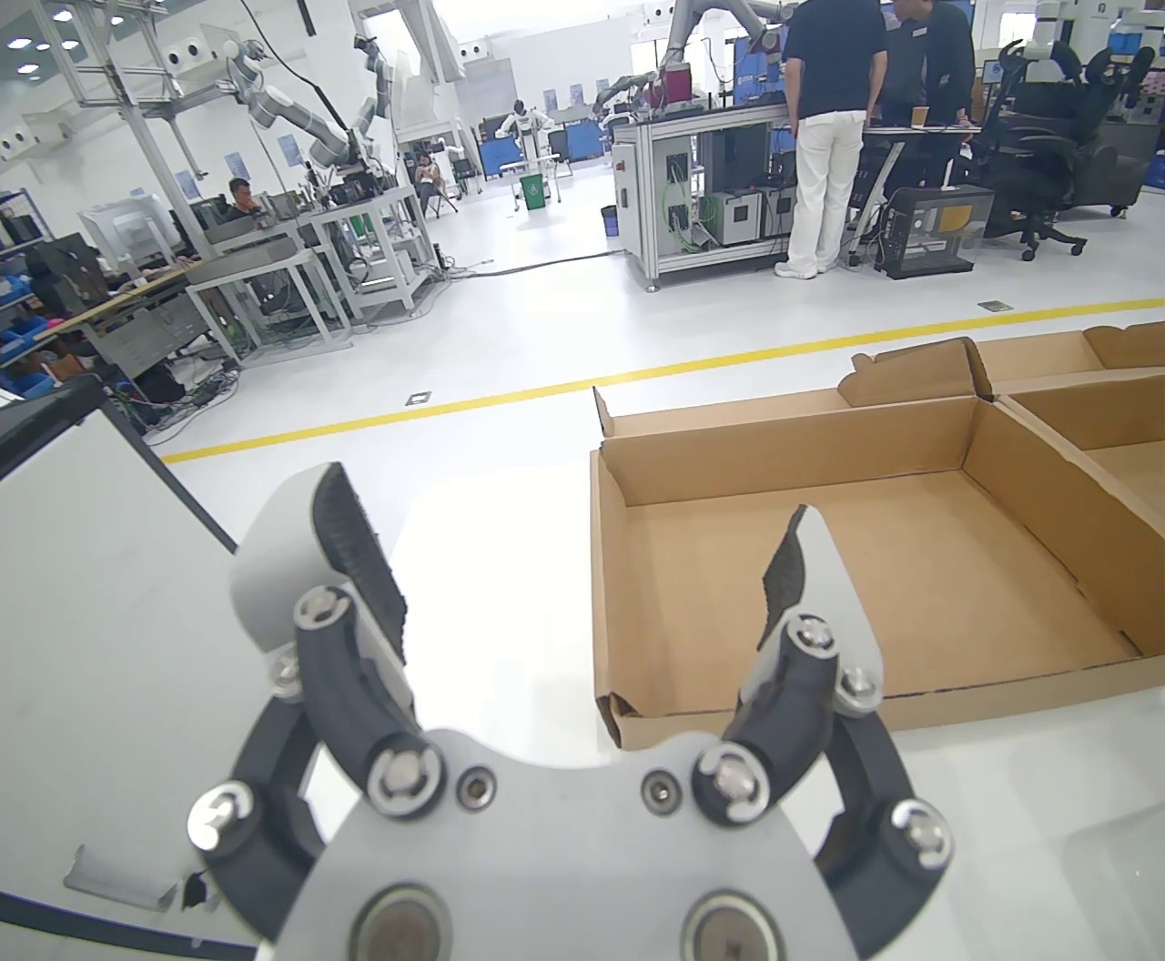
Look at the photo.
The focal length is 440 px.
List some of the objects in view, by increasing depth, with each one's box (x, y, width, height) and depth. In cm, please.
open brown cardboard box: [592, 331, 573, 417], 28.4 cm
metal equipment cabinet: [612, 104, 176, 186], 269.3 cm
computer monitor: [79, 195, 103, 79], 292.2 cm
computer monitor: [190, 194, 39, 36], 370.1 cm
green trash bin: [521, 173, 25, 37], 543.3 cm
black office chair: [548, 128, 22, 36], 548.6 cm
black office chair: [451, 158, 31, 38], 584.5 cm

